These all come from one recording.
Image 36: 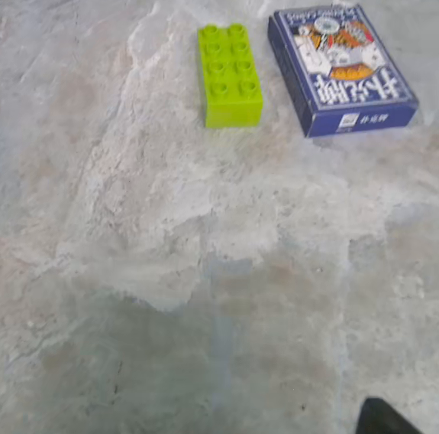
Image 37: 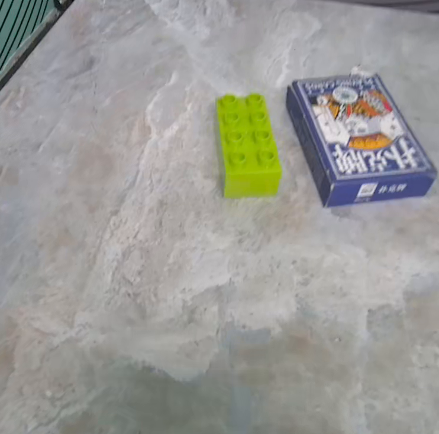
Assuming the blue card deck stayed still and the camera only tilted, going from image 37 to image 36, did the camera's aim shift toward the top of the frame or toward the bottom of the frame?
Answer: toward the bottom of the frame
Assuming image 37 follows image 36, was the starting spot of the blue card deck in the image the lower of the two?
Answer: no
